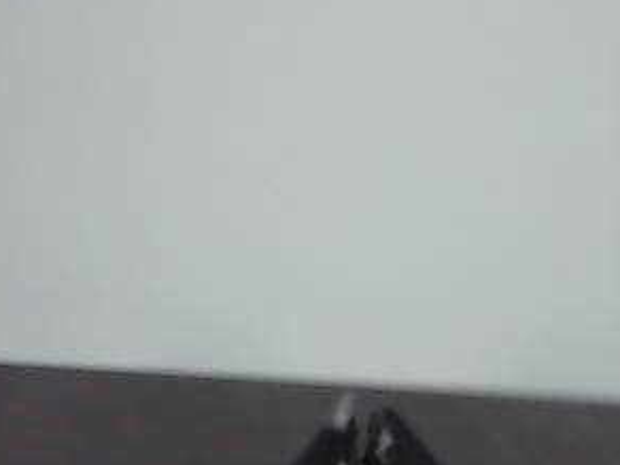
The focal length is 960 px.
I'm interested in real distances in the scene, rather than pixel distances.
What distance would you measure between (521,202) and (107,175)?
319 millimetres

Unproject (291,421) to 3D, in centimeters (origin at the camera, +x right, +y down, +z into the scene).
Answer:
(-1.3, 14.3, 73.1)

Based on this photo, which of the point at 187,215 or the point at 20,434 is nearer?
the point at 20,434

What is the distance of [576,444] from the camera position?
2.440 ft

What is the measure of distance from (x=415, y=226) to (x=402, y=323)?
85 mm

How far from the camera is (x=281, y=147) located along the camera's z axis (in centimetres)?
72.6

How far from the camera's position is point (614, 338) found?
0.804 meters

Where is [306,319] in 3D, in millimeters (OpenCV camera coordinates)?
(-2, 70, 778)

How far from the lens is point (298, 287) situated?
0.767 m

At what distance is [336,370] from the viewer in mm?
796

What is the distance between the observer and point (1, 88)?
699mm

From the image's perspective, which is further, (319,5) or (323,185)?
(323,185)

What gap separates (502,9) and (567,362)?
1.002ft

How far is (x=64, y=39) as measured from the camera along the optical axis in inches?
27.19

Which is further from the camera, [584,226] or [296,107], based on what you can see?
[584,226]

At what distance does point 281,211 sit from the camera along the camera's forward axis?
0.744 meters

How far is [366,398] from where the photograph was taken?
30.59 inches

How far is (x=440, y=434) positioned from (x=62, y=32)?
0.406 metres

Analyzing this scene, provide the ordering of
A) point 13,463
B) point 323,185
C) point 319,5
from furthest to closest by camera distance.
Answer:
1. point 323,185
2. point 319,5
3. point 13,463

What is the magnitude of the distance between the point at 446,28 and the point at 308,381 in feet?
0.999

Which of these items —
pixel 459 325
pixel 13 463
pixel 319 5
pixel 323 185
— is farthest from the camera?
pixel 459 325

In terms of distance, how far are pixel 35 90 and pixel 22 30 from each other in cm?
4.2

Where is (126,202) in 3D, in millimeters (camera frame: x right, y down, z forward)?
(-138, -22, 733)
